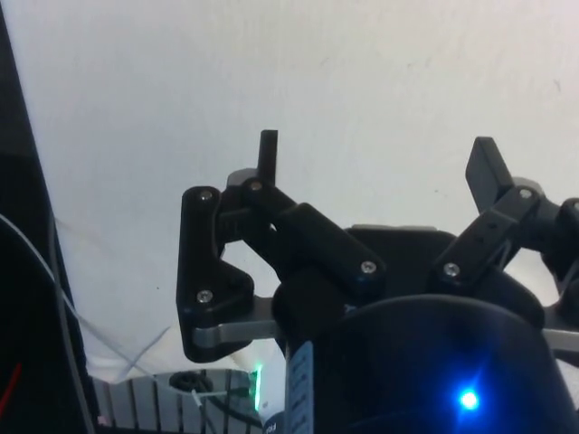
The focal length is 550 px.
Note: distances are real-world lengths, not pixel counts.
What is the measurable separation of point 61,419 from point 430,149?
0.868m

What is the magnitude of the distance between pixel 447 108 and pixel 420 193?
0.107m

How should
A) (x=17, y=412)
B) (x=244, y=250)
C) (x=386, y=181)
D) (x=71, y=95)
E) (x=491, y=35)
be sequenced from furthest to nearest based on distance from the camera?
1. (x=17, y=412)
2. (x=244, y=250)
3. (x=386, y=181)
4. (x=71, y=95)
5. (x=491, y=35)

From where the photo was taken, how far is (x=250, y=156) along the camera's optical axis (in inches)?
24.07

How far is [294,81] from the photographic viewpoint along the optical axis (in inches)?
21.77

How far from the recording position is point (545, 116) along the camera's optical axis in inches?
22.26

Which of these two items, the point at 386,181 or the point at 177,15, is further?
the point at 386,181

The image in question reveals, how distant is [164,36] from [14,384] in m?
0.782

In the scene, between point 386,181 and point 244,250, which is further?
point 244,250

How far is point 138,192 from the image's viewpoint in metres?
0.649

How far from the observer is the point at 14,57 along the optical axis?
1.809 ft

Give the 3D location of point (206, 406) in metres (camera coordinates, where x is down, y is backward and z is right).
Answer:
(0.303, -0.929, -0.142)

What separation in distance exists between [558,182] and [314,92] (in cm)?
29.2

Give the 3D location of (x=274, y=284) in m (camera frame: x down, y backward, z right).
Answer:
(0.078, -0.737, -0.022)

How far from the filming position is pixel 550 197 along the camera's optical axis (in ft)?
2.064

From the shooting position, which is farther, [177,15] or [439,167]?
[439,167]

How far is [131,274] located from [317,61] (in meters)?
0.382

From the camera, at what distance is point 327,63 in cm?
54.0

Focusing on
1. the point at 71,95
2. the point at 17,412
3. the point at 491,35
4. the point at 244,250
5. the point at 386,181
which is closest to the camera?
the point at 491,35

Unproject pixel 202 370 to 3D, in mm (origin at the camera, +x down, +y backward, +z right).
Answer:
(225, -864, -139)

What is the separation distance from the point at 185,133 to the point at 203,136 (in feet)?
0.061

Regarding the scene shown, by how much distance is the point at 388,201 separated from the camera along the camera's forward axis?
64.1cm

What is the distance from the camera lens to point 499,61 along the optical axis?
53.2 centimetres
